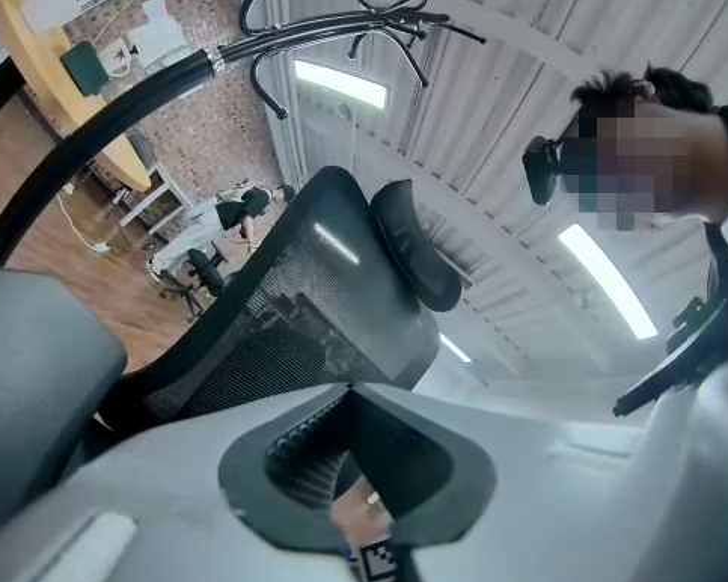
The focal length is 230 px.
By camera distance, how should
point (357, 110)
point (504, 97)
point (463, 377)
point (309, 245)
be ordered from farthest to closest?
1. point (463, 377)
2. point (357, 110)
3. point (504, 97)
4. point (309, 245)

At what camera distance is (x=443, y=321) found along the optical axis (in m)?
3.83

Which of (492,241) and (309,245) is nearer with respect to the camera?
(309,245)

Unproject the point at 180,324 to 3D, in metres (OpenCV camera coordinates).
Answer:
(-1.558, 0.329, 1.604)

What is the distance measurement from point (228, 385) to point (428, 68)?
2423mm

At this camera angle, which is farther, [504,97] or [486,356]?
[486,356]

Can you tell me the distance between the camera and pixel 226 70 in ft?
5.22

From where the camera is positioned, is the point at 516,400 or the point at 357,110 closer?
the point at 357,110

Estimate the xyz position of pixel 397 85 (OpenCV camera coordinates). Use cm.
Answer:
(36.5, -196.5, 168.7)

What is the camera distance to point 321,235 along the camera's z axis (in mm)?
348

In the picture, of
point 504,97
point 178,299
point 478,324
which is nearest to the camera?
point 504,97

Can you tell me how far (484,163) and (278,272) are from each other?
2265mm

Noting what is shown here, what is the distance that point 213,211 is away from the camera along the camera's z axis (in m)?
1.87

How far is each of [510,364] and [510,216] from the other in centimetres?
250.3

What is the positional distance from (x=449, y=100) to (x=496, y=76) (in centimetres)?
46.6

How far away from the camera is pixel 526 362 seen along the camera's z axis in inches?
131.67

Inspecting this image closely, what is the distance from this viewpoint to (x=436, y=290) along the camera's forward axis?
555 mm

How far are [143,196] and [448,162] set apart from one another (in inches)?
134.98

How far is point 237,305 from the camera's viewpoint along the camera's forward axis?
0.26 metres

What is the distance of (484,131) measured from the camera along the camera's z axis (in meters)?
1.57

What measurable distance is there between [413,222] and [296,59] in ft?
7.68

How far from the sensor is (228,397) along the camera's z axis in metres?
0.25

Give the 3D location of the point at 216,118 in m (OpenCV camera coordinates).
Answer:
(-1.774, -2.077, 1.961)
